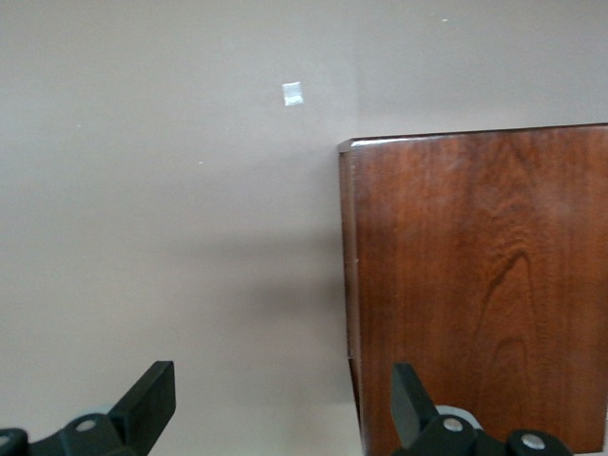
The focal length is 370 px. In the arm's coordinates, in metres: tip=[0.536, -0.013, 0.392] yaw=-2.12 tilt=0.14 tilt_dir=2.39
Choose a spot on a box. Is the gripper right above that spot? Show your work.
Box: at (480, 284)
Going straight down, the gripper lands at: (307, 215)
Offset right in the image ~ 0.172 m
Offset up in the image ~ -0.033 m
Image right, in the arm's axes = (cos(yaw), sin(yaw)) = (cos(-2.12), sin(-2.12)) = (-0.522, -0.853)
Image up, in the arm's axes = (-sin(yaw), cos(yaw)) = (0.853, -0.522)
Move = offset right * image right + offset up * image up = 0.172 * (-0.522, -0.853) + (-0.033) * (0.853, -0.522) = (-0.118, -0.129) m
Target = tip + move = (0.536, -0.013) + (-0.118, -0.129) = (0.418, -0.142) m
Distance to move = sqrt((-0.118)**2 + (-0.129)**2) = 0.175 m
Lined up (within 0.02 m)? 0.175 >= 0.02, so no
